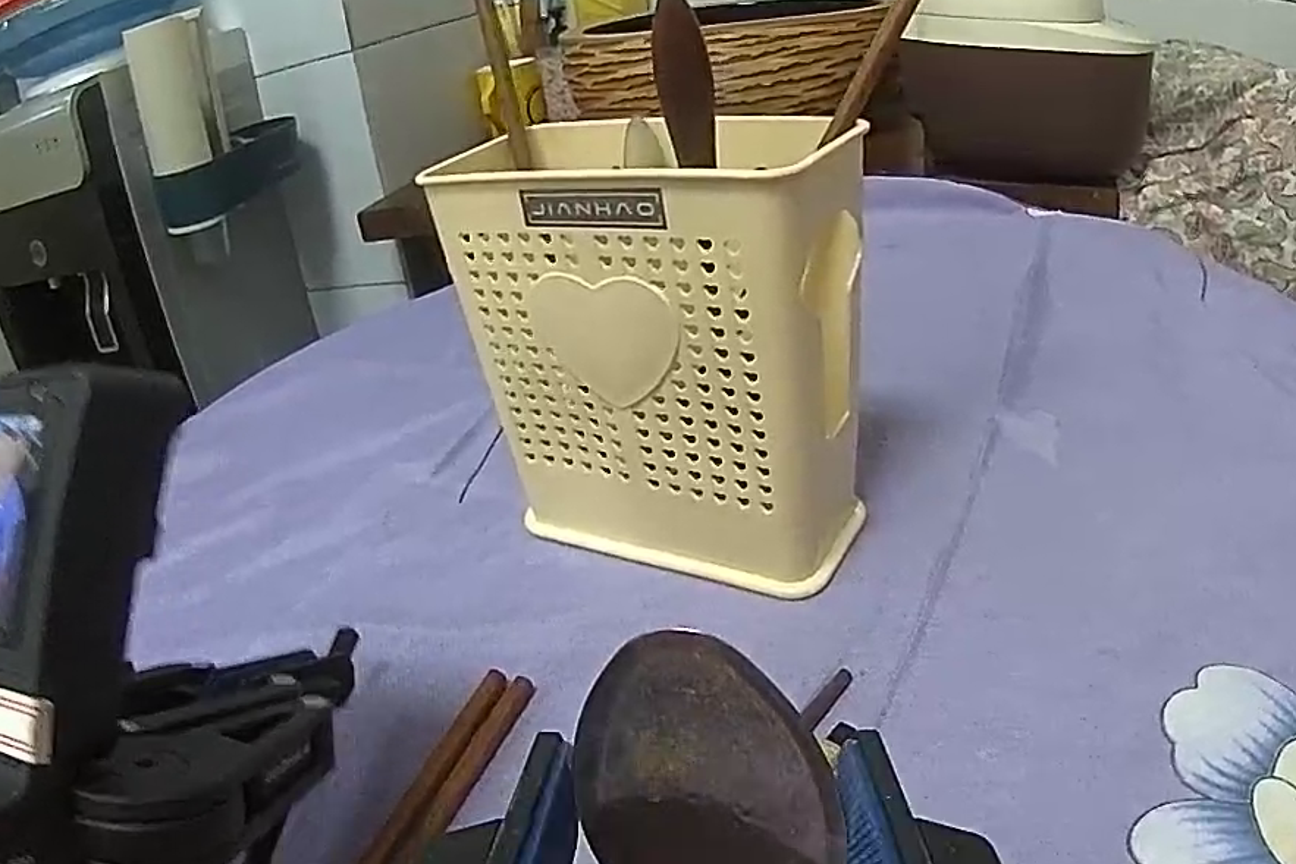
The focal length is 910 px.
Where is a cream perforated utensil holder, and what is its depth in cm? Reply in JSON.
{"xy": [675, 377], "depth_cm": 28.5}
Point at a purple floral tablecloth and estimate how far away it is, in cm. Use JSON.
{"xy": [1223, 490], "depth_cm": 33.4}
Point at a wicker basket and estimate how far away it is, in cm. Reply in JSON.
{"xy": [736, 50], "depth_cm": 74.8}
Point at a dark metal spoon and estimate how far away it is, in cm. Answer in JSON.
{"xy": [706, 772], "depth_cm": 10.7}
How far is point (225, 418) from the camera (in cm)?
49.2
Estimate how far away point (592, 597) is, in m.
0.332
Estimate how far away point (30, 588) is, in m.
0.128
